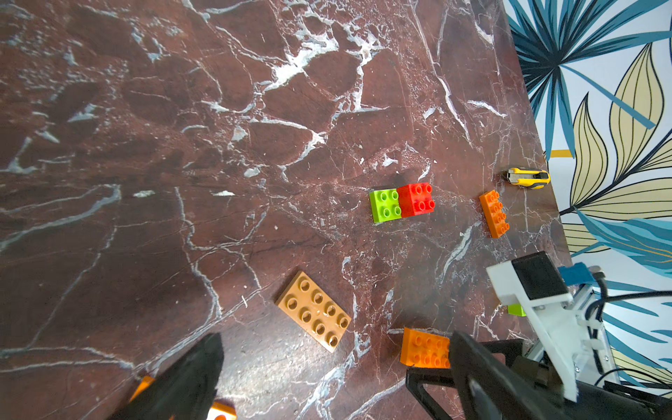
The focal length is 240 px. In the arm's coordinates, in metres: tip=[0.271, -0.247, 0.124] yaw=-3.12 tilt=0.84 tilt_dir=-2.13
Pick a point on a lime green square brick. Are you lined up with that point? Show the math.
Lime green square brick: at (386, 209)
Where the gripper would land, going straight down: (263, 303)
Error right in the image ≈ 0.118 m
Error up in the image ≈ 0.079 m
Image right, in the arm's axes = (cos(yaw), sin(yaw)) = (cos(-3.12), sin(-3.12)) = (-1.000, -0.022)
Image up, in the arm's axes = (-sin(yaw), cos(yaw)) = (0.022, -1.000)
Move = error right * image right + error up * image up = 0.118 * (-1.000, -0.022) + 0.079 * (0.022, -1.000) = (-0.116, -0.082) m
New position = tip + move = (0.271, -0.247) + (-0.116, -0.082) = (0.155, -0.329) m
Length of the move = sqrt((-0.116)^2 + (-0.082)^2) = 0.142 m
Lined up (within 0.02 m)? 0.142 >= 0.02, so no
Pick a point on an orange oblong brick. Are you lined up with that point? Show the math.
Orange oblong brick: at (491, 204)
Where the gripper would land, going straight down: (263, 303)
Error right in the image ≈ 0.332 m
Error up in the image ≈ 0.107 m
Image right, in the arm's axes = (cos(yaw), sin(yaw)) = (cos(-3.12), sin(-3.12)) = (-1.000, -0.022)
Image up, in the arm's axes = (-sin(yaw), cos(yaw)) = (0.022, -1.000)
Move = error right * image right + error up * image up = 0.332 * (-1.000, -0.022) + 0.107 * (0.022, -1.000) = (-0.330, -0.114) m
New position = tip + move = (0.271, -0.247) + (-0.330, -0.114) = (-0.059, -0.361) m
Length of the move = sqrt((-0.330)^2 + (-0.114)^2) = 0.349 m
Lined up (within 0.02 m)? 0.349 >= 0.02, so no
